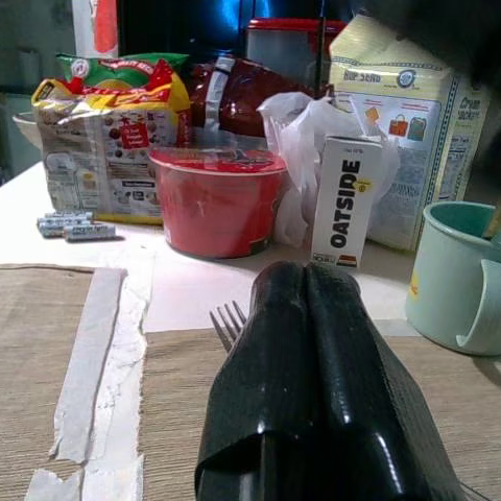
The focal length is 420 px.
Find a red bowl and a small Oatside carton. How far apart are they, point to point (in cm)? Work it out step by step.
Red bowl: at (218, 197), depth ≈ 35.8 cm
Small Oatside carton: at (348, 201), depth ≈ 36.0 cm
Offset in the image plane ≈ 11.0 cm
Depth offset = 36.0 - 35.8 = 0.2 cm
Distance = sqrt(offset in the image plane^2 + depth offset^2) = sqrt(11.0^2 + 0.2^2) = 11.0 cm
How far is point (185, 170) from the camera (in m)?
0.352
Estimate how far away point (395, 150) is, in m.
0.386
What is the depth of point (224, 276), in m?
0.359
